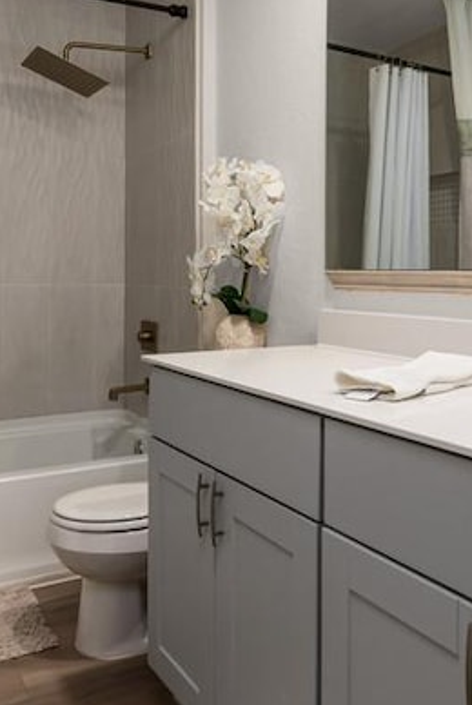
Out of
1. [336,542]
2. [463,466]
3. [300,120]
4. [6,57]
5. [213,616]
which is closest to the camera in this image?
[463,466]

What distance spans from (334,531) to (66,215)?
8.55 ft

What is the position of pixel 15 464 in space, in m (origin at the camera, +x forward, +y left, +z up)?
(3.27, 0.91, -0.45)

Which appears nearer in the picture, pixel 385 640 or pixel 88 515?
pixel 385 640

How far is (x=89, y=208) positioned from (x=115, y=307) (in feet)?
1.57

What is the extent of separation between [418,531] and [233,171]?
1443mm

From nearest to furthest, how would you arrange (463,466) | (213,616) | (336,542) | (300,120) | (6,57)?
(463,466) < (336,542) < (213,616) < (300,120) < (6,57)

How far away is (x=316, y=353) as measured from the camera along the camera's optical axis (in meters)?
1.91

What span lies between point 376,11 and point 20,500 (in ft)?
6.30

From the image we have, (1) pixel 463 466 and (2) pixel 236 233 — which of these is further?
(2) pixel 236 233

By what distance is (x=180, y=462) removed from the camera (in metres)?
1.68

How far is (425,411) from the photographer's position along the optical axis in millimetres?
1121

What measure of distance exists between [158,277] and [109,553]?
1345mm

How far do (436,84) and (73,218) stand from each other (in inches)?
85.8

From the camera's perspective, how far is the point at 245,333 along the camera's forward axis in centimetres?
216

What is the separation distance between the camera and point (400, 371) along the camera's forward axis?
1326mm

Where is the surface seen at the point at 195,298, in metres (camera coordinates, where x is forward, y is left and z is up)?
(2.26, 0.12, 0.17)

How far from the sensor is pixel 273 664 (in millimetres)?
1335

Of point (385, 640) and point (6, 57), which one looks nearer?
point (385, 640)

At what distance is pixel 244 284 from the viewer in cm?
235

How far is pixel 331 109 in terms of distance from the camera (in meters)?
1.96

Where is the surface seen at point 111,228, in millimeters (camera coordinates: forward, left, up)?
(3519, 573, 595)

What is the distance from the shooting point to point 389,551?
3.42 feet
